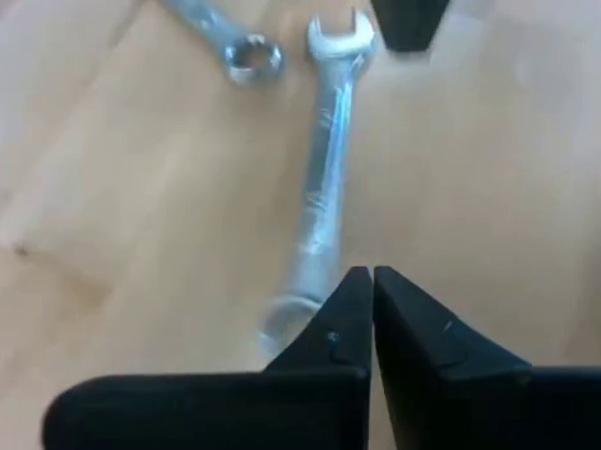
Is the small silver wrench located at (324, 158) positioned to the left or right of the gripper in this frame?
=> left
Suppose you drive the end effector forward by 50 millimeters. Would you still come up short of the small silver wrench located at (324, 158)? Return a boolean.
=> false
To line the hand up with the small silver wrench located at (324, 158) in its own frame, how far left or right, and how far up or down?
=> 18 millimeters left / 25 millimeters up
